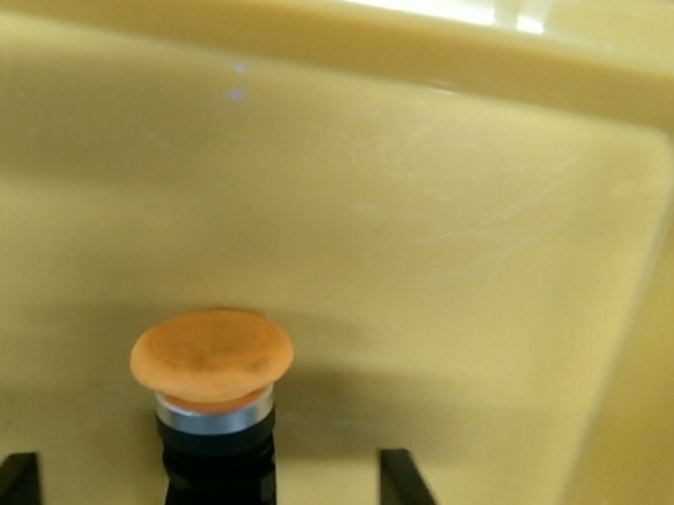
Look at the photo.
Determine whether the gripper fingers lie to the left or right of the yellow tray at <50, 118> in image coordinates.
right
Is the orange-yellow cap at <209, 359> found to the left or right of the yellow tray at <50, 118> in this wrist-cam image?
right
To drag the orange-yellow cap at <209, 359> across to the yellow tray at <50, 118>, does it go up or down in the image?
up
